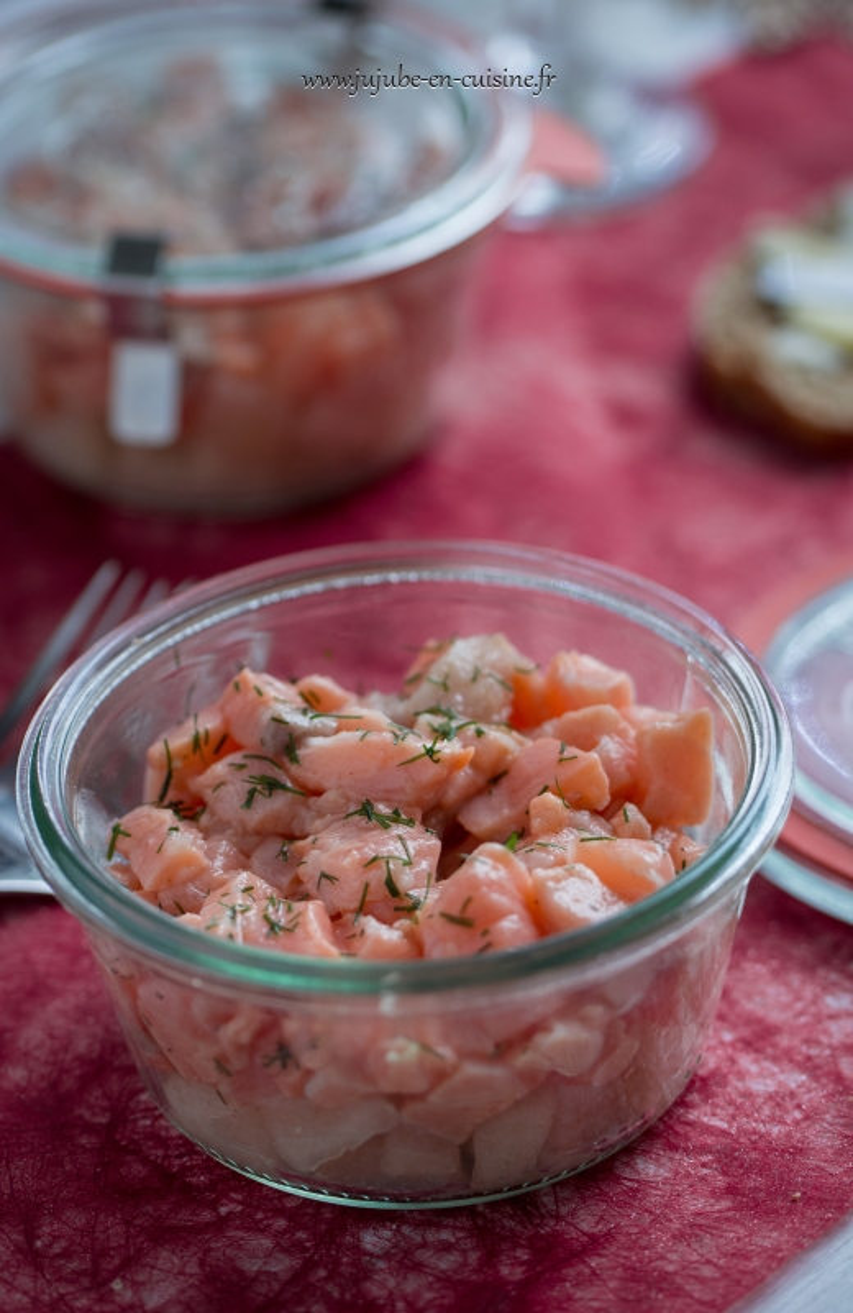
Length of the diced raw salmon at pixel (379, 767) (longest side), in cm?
2.5 cm
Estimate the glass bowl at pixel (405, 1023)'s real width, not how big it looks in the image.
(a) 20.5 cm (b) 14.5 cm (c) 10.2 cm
c
